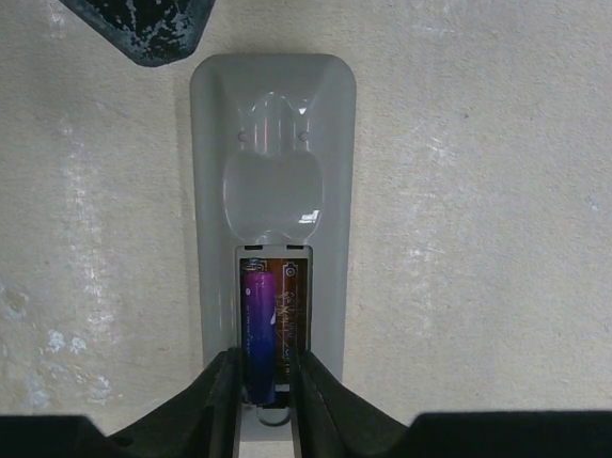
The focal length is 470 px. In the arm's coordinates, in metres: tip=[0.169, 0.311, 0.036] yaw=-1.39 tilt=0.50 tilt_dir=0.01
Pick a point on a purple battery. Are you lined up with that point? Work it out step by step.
Purple battery: pixel (259, 286)
Spot straight below the gripper: (266, 342)
Error right in the picture: about -0.002 m
Error up in the picture: about 0.019 m
Picture right, in the arm's axes = (cos(yaw), sin(yaw)) = (cos(-1.39), sin(-1.39)) = (0.180, -0.984)
Picture up, in the arm's axes = (-sin(yaw), cos(yaw)) = (0.984, 0.180)
Move = error right * picture right + error up * picture up = -0.002 * (0.180, -0.984) + 0.019 * (0.984, 0.180) = (0.018, 0.005) m
Goal = tip + move = (0.169, 0.311) + (0.018, 0.005) = (0.187, 0.316) m
Distance to move = sqrt(0.018^2 + 0.005^2) = 0.019 m
Lined up (within 0.02 m)? 0.019 < 0.02, so yes
